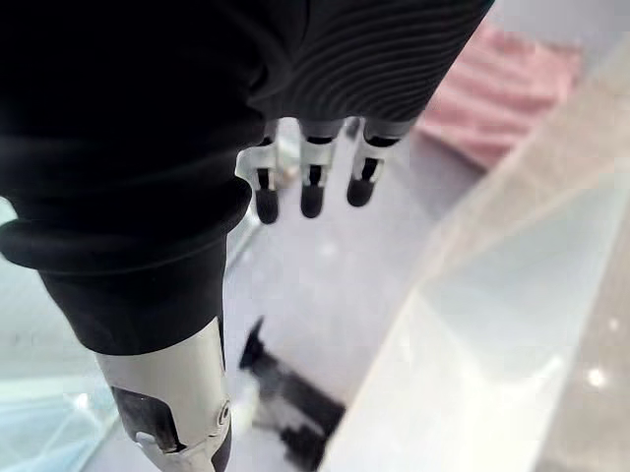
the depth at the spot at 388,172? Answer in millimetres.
640 mm
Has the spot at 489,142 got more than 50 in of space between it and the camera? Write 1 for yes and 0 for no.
0
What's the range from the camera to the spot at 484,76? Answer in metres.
0.636 m
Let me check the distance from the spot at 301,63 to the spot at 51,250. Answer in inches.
2.4 in
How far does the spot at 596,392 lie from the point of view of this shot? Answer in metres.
0.188 m
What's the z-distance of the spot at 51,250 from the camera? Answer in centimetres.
4.8 cm
